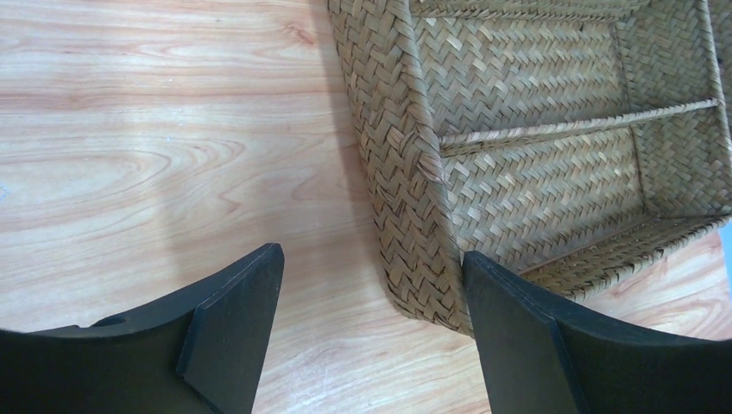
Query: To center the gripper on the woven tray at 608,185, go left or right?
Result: To center on the woven tray at 608,185, the arm must translate right.
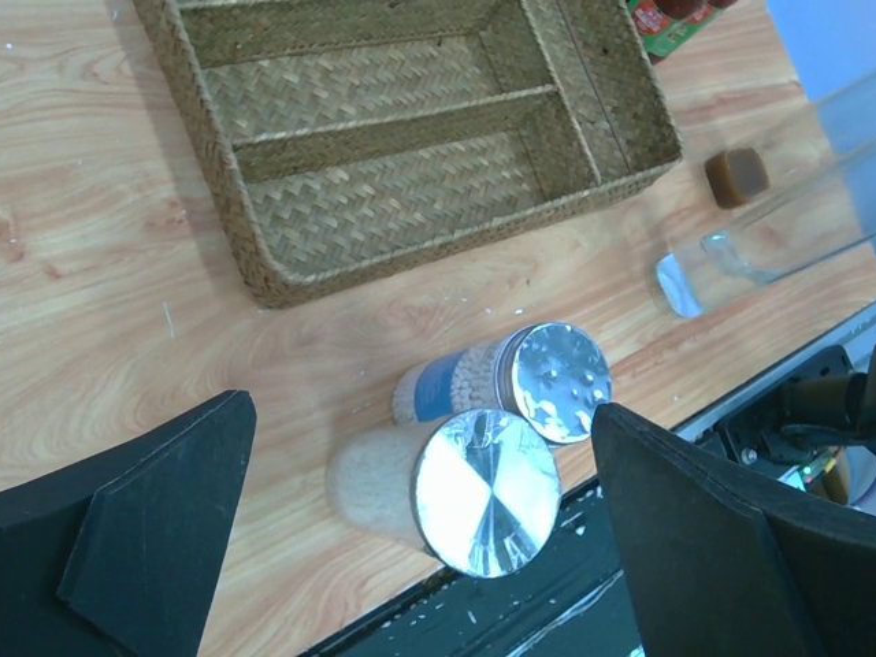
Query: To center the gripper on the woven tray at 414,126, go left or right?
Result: To center on the woven tray at 414,126, the arm must translate left.
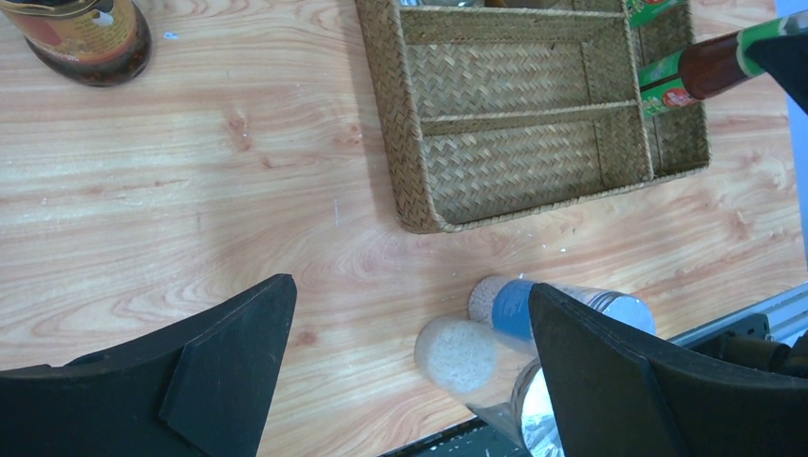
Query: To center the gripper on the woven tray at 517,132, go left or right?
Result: To center on the woven tray at 517,132, the arm must translate right.
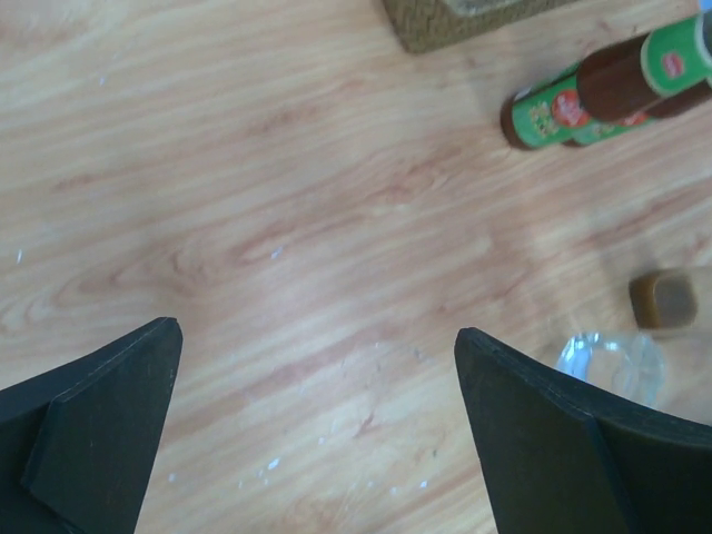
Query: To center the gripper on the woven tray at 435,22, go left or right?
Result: To center on the woven tray at 435,22, the arm must translate right.
